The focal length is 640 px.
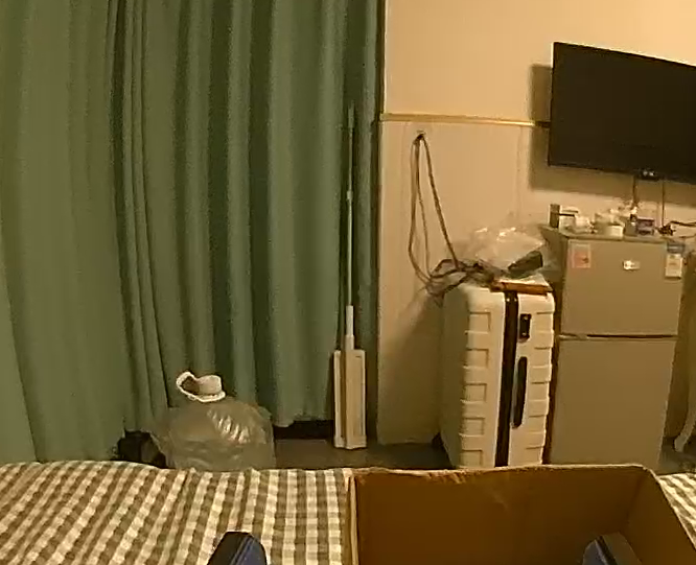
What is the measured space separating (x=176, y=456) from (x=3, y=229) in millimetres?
743

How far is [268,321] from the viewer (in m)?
2.273

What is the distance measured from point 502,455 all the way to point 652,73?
139.5 cm

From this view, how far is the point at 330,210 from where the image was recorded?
7.284 feet

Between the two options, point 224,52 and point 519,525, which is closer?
point 519,525

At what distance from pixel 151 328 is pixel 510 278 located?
4.144ft

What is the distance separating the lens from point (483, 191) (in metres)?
2.141

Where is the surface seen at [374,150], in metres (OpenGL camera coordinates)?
(0.084, 0.447, -2.154)

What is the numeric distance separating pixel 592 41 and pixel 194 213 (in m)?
1.502

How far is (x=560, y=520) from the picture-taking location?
1.390 feet

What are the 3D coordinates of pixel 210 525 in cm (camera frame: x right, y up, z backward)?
(-12.2, -20.4, -51.6)

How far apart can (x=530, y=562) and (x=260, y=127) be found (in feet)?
6.354

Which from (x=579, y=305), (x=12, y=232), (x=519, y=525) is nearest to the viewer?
(x=519, y=525)

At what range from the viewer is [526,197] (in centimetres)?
212.8

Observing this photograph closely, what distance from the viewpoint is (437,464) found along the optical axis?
2.094 m

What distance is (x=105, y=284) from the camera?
2070 mm

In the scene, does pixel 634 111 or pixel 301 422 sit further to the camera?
pixel 301 422

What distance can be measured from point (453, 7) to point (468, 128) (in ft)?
1.436

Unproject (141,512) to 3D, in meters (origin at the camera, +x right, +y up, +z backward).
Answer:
(-0.190, -0.199, -0.533)

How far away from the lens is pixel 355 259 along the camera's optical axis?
2.238 metres

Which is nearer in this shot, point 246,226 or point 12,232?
point 12,232

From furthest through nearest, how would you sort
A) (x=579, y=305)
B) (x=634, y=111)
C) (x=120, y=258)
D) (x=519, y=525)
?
(x=120, y=258) → (x=634, y=111) → (x=579, y=305) → (x=519, y=525)

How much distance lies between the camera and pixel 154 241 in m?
2.231
